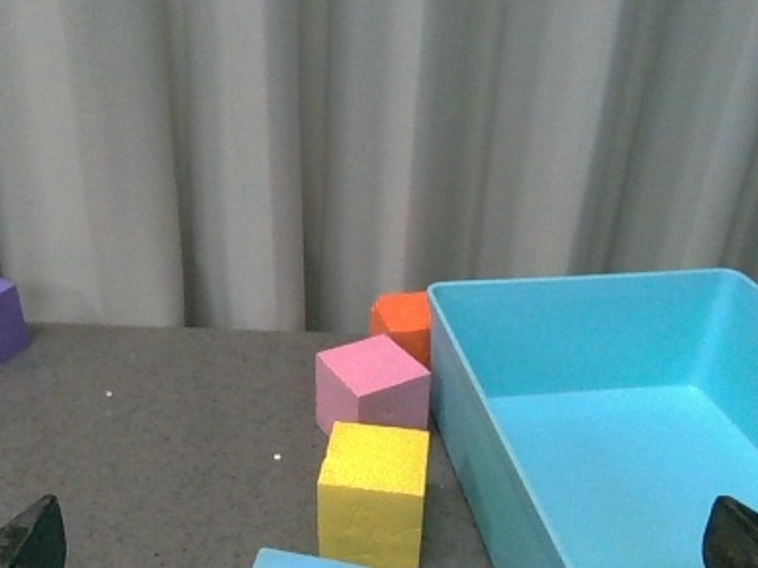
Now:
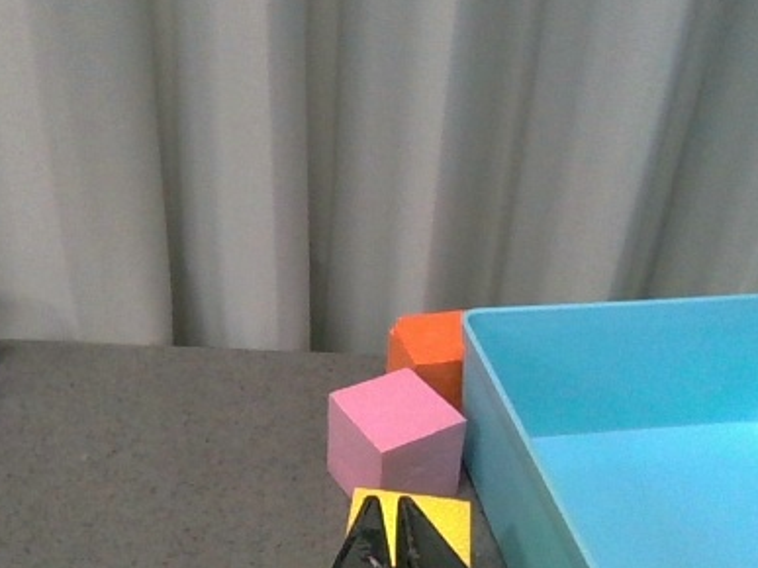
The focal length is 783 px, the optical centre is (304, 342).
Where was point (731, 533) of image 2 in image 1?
[658, 470]
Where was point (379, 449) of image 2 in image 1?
[355, 394]
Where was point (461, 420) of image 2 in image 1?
[426, 373]
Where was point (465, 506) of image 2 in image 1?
[424, 434]
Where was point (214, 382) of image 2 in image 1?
[220, 356]
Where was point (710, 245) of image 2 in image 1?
[655, 237]
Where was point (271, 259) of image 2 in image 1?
[270, 249]
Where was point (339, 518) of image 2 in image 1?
[323, 455]
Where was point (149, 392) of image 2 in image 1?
[164, 363]
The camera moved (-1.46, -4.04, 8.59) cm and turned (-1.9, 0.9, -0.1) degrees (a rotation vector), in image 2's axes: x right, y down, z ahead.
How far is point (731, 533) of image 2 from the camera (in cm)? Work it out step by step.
In image 1: (658, 470)
Lens distortion: small
With the camera's turn undone = (658, 470) rotated by (1.9, -0.9, 0.1) degrees = (641, 443)
Disparity in x = 641 - 731 = -90 px
Pixels from centre = 641 - 304 = 337 px
Depth = (focal length * move right - pixels from centre * move ahead) / disparity = (783 * (-1.46) - 337 * 8.59) / (-90) = (-1143.18 - 2894.83) / (-90) = -4038.01 / (-90) = 44.9 cm
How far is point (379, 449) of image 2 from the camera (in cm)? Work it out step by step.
In image 1: (355, 394)
Lens distortion: small
With the camera's turn undone = (355, 394) rotated by (1.9, -0.9, 0.1) degrees = (343, 368)
Disparity in y = 368 - 449 = -81 px
Pixels from centre = 368 - 342 = 26 px
Depth = (focal length * move down - pixels from centre * move ahead) / disparity = (783 * (-4.04) - 26 * 8.59) / (-81) = (-3163.32 - 223.34) / (-81) = -3386.66 / (-81) = 41.8 cm
